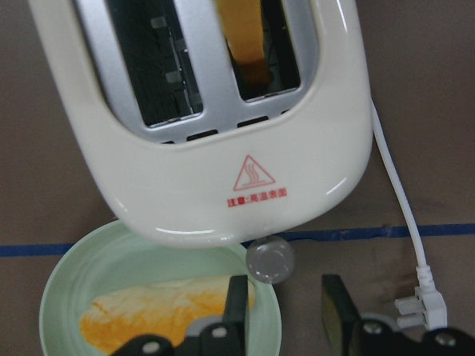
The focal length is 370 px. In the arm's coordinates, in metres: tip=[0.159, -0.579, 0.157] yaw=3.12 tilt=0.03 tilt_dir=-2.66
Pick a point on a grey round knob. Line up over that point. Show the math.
Grey round knob: at (269, 261)
Going straight down, the gripper lands at: (280, 279)
Gap right in the image: about -0.005 m
Gap up in the image: about 0.010 m
Image right, in the arm's axes = (cos(yaw), sin(yaw)) = (cos(3.12), sin(3.12)) = (-1.000, 0.022)
Image up, in the arm's axes = (-sin(yaw), cos(yaw)) = (-0.022, -1.000)
Move = gap right * image right + gap up * image up = -0.005 * (-1.000, 0.022) + 0.010 * (-0.022, -1.000) = (0.005, -0.010) m
New position = tip + move = (0.159, -0.579) + (0.005, -0.010) = (0.164, -0.589) m
Distance to move = sqrt(0.005^2 + (-0.010)^2) = 0.011 m
Lined up already (within 0.02 m)? 0.011 < 0.02, so yes
